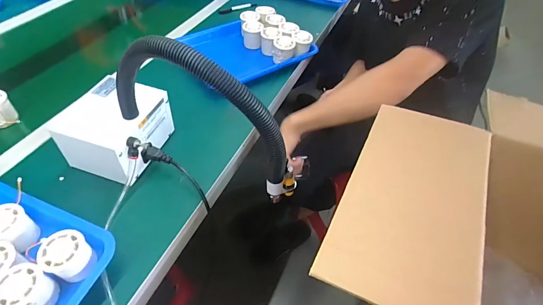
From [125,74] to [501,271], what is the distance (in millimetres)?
785

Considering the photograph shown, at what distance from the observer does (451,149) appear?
1.703 feet

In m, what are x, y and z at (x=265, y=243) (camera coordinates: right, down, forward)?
(-0.022, 0.340, 1.206)

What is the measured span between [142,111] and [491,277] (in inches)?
28.82

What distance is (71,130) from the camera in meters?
0.543

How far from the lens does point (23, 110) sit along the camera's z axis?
757mm

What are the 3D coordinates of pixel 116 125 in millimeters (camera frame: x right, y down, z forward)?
(-260, -46, 545)

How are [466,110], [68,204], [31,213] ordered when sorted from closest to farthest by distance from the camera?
[31,213] < [68,204] < [466,110]

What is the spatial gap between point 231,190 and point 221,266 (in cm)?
27.7

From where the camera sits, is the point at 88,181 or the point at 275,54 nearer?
the point at 88,181

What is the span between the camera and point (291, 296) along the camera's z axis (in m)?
1.143

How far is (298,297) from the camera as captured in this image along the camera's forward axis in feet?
3.781

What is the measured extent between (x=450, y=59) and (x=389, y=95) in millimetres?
173

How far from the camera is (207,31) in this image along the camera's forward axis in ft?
3.162

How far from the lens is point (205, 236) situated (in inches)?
46.43

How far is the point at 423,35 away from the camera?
25.76 inches

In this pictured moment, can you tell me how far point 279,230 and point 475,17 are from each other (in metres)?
0.882

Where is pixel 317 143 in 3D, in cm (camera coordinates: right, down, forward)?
(16.2, -3.3, 115.1)

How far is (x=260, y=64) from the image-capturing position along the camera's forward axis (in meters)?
0.861

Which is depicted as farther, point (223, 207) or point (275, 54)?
point (223, 207)

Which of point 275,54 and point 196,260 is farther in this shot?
point 196,260

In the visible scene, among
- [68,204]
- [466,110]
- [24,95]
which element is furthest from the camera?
[466,110]

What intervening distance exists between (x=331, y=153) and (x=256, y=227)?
0.398 meters
